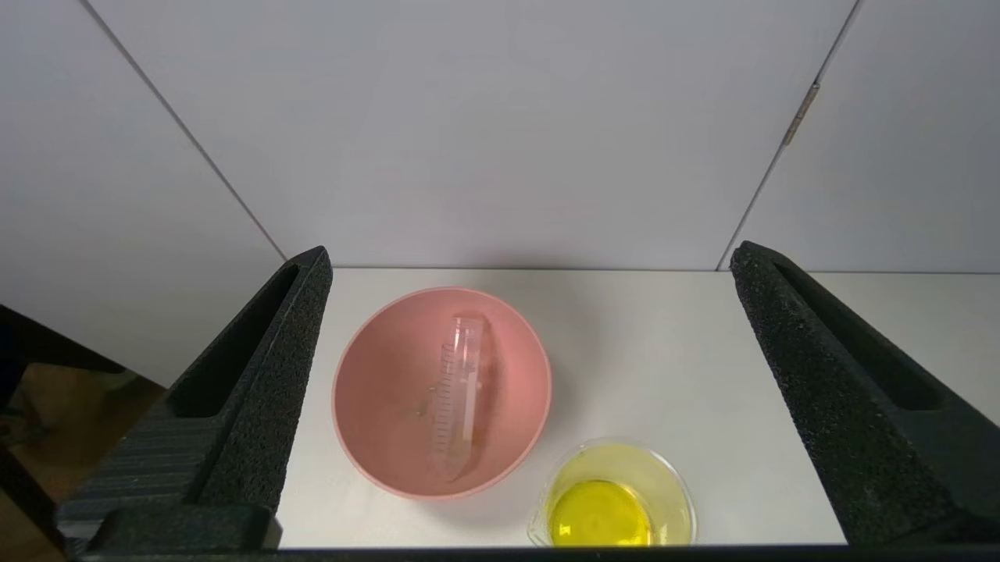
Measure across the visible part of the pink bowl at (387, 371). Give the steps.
Actual size ≈ 14.8 cm
Edge pixels: (333, 393), (550, 393)
Size in the image = 550 - 333 = 217 px
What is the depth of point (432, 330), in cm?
39.7
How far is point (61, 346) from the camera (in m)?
0.76
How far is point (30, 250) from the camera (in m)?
0.48
